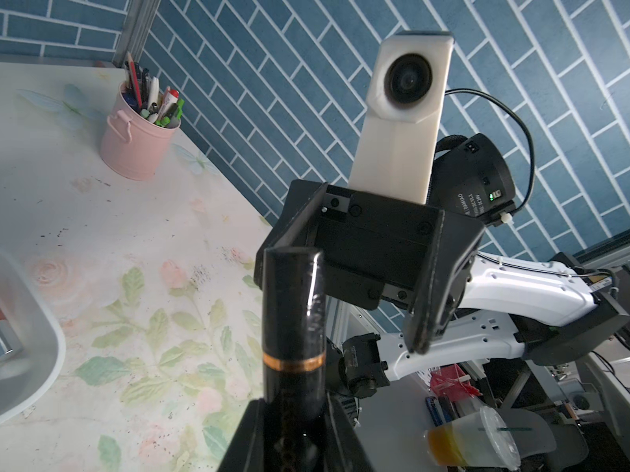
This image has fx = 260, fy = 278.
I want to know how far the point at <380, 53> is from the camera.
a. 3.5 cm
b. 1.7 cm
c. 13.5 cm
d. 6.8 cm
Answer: c
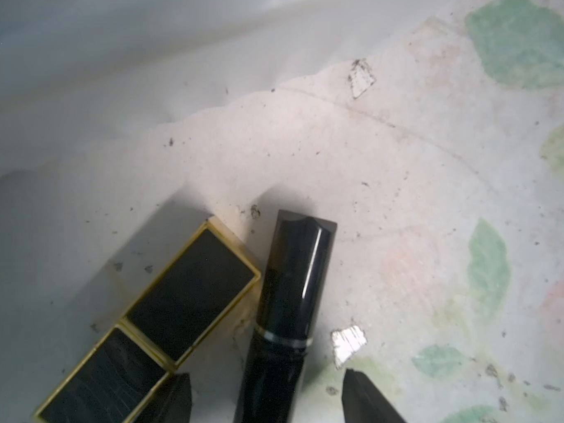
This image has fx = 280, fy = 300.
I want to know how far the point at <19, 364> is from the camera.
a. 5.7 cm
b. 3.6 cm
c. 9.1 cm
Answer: c
